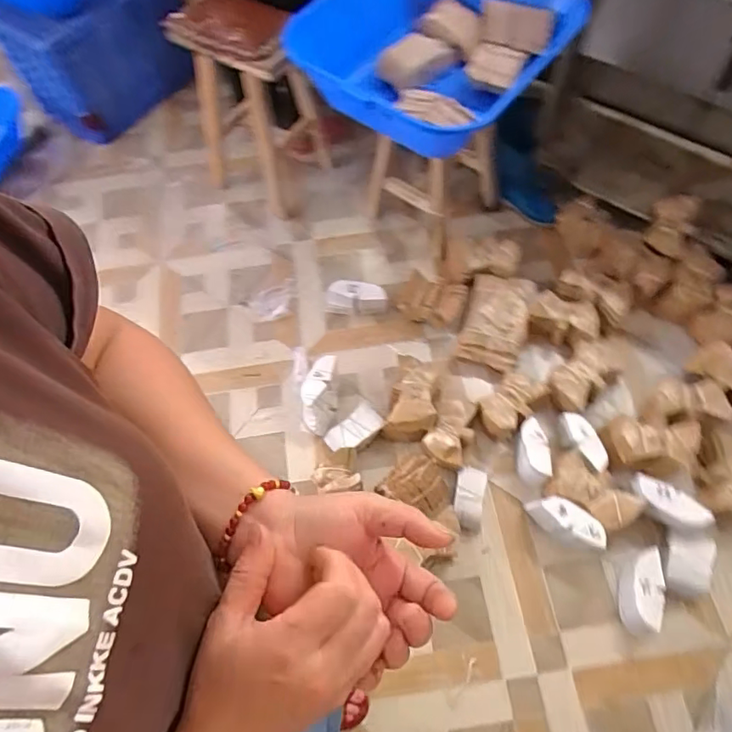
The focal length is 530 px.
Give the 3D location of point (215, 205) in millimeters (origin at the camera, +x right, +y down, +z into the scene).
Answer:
(-515, -547, 1818)

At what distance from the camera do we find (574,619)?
3.933ft

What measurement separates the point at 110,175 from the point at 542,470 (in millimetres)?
1752

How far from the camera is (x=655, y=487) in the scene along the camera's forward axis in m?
1.209

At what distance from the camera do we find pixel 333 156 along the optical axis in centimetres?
188.2

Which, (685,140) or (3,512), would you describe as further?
(685,140)

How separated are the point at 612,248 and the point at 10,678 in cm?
175.3

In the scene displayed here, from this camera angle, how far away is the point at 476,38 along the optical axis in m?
1.363

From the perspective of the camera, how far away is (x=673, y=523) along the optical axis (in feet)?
3.942

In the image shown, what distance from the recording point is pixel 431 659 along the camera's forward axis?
1174mm

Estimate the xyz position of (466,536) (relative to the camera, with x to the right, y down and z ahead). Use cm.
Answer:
(24.4, 41.3, 129.1)

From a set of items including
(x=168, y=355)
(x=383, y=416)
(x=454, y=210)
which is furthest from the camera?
(x=454, y=210)

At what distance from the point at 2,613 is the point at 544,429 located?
132.5cm

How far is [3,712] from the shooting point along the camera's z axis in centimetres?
19.5

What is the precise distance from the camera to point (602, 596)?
3.995 ft

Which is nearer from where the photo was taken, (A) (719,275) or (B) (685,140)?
(A) (719,275)

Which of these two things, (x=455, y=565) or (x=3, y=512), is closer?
(x=3, y=512)

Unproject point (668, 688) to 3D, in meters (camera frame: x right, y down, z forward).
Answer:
(0.635, 0.675, 1.116)

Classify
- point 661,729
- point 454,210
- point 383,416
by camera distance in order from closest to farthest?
1. point 661,729
2. point 383,416
3. point 454,210

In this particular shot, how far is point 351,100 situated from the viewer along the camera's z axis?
1.113 m

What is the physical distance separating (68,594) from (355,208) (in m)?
1.700

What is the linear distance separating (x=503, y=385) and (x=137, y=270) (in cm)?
114.6

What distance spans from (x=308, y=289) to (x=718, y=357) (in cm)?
113.7
